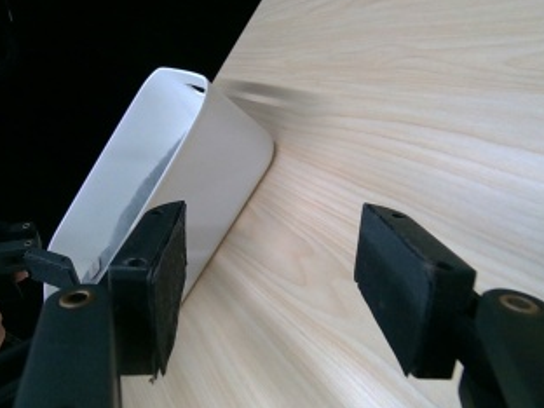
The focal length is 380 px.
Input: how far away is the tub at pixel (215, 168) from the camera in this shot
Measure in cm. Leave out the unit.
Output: 32.2
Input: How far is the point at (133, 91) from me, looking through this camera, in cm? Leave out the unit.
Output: 100.5
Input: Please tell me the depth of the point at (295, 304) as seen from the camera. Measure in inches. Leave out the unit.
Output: 10.8
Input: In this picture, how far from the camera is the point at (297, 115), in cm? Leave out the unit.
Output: 37.0
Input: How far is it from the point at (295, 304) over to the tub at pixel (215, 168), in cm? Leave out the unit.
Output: 13.1
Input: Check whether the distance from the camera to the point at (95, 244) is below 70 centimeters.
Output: yes
